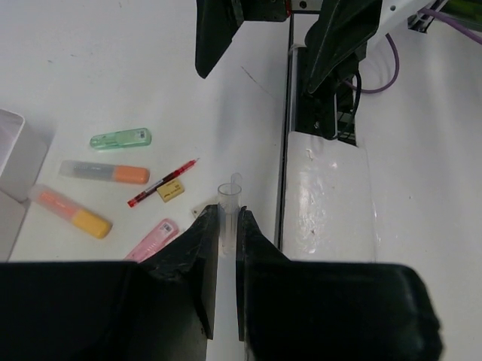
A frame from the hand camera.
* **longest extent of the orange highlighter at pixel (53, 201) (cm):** 11.8
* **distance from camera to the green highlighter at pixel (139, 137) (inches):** 17.4
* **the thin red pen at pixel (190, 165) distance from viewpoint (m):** 0.447
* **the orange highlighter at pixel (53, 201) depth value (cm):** 38.2
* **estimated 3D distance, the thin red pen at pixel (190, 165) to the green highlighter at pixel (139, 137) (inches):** 3.4
